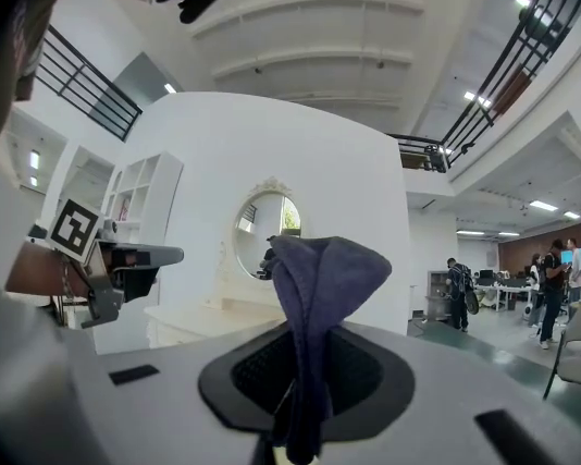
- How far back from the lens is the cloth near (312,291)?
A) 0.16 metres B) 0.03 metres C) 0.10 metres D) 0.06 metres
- C)
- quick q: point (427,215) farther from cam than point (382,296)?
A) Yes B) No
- A)
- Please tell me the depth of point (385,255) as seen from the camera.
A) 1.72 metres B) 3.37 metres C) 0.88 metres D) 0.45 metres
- C)
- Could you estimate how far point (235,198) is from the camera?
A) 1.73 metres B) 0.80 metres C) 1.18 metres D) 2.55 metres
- C)
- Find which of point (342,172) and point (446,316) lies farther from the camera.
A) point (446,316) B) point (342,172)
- A)
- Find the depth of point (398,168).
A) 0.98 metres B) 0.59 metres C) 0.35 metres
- A)
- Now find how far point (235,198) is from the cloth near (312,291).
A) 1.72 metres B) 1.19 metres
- B)
